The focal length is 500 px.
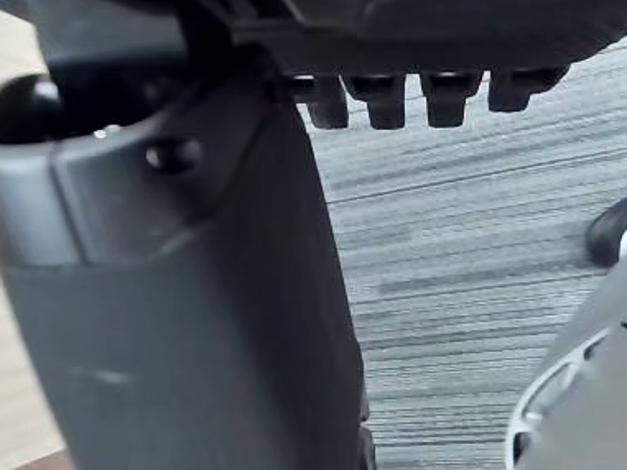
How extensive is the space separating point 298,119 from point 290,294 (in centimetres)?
2.6

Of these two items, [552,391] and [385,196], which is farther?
[385,196]

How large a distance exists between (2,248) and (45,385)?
0.017 meters

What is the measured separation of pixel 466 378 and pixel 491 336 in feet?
0.198

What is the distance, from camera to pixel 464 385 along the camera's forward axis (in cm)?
59.7

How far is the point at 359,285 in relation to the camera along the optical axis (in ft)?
2.165

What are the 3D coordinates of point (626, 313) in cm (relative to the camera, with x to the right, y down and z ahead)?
(10.1, 2.6, 14.9)

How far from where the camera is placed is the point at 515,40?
0.193ft

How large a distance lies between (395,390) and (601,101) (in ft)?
1.434

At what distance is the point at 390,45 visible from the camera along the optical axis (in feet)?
0.199

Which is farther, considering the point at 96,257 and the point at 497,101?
the point at 497,101

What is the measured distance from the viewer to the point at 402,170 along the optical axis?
25.15 inches

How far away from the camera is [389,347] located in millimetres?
640

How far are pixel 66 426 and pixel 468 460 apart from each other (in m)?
0.622

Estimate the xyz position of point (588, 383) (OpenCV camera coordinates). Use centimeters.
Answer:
(7.0, 3.8, 12.0)

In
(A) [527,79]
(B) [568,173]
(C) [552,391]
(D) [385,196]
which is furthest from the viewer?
(D) [385,196]

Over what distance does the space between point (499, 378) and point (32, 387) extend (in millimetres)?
462

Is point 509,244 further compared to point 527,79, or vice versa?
point 509,244

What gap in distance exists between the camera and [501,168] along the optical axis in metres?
0.583

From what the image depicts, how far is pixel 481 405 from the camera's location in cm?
58.8

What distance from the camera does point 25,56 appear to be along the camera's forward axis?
18.22 inches

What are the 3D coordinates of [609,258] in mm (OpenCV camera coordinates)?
(335, 29, 522)

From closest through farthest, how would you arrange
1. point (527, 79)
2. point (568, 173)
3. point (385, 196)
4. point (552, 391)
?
1. point (527, 79)
2. point (552, 391)
3. point (568, 173)
4. point (385, 196)
